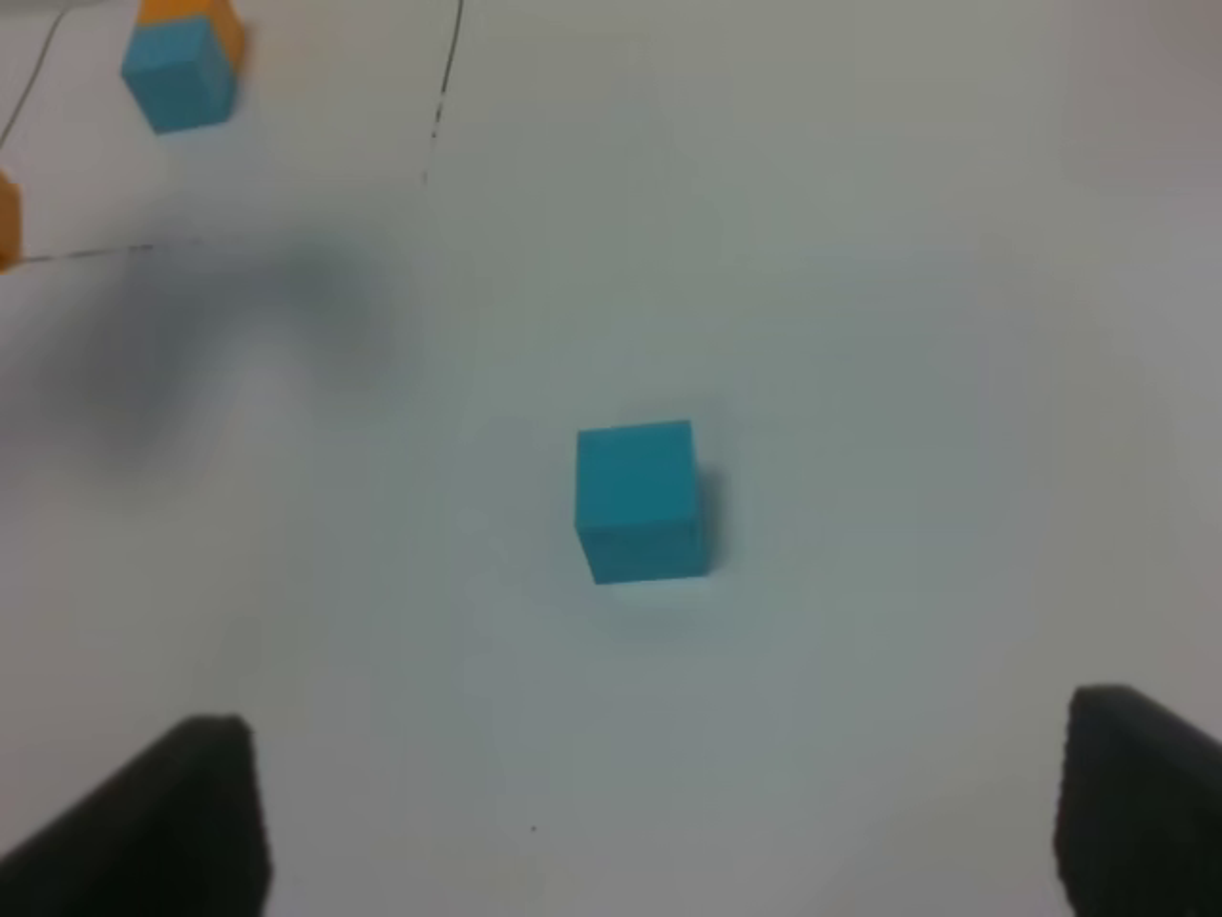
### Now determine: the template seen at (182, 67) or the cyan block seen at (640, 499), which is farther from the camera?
the template

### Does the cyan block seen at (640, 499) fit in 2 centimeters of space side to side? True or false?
false

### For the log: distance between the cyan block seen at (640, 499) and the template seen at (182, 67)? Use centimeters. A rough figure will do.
37 centimeters

